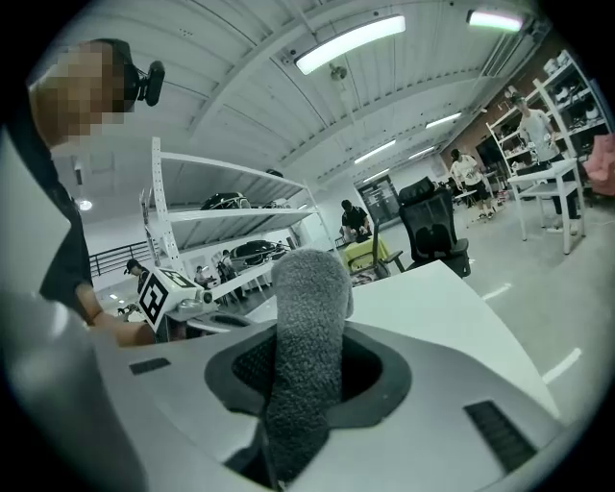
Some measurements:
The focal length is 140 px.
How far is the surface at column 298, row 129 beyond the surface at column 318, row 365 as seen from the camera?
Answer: Approximately 6.8 ft.
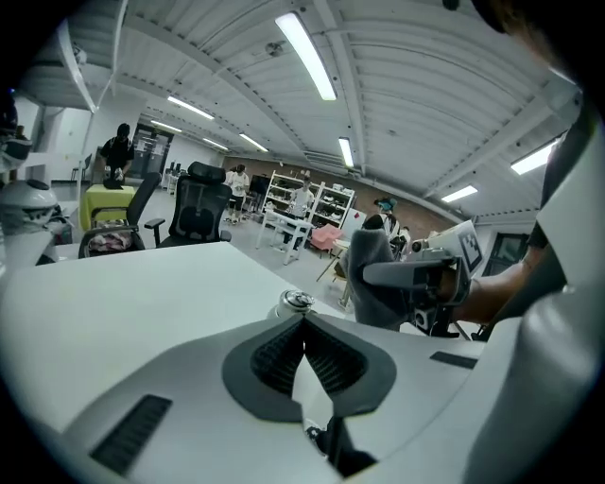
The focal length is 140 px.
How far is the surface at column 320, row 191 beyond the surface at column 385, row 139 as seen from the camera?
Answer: Approximately 6.8 ft.
